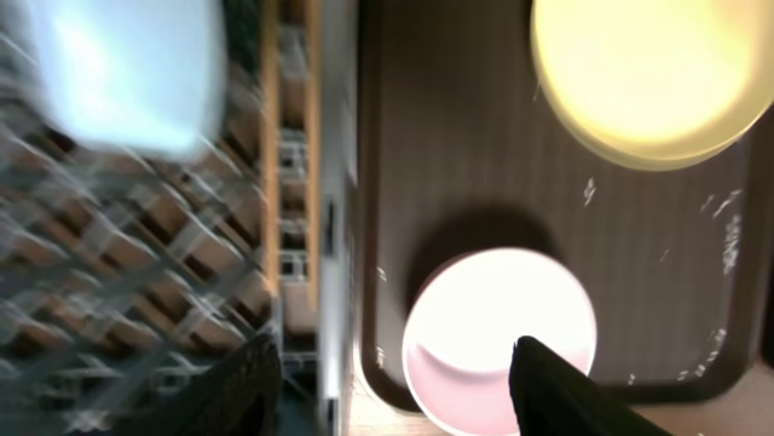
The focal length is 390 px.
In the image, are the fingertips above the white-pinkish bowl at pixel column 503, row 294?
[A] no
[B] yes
A
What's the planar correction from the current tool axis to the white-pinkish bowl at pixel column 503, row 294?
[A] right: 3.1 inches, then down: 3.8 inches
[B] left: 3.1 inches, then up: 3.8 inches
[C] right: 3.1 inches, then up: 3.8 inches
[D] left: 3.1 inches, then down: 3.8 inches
A
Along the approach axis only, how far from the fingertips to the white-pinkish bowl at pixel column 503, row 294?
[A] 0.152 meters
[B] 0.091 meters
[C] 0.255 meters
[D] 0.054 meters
A
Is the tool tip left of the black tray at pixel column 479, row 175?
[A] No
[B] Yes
B
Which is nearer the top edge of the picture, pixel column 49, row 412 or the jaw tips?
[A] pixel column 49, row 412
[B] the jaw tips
B
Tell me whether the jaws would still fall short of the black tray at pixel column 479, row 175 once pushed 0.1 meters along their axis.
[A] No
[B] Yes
B
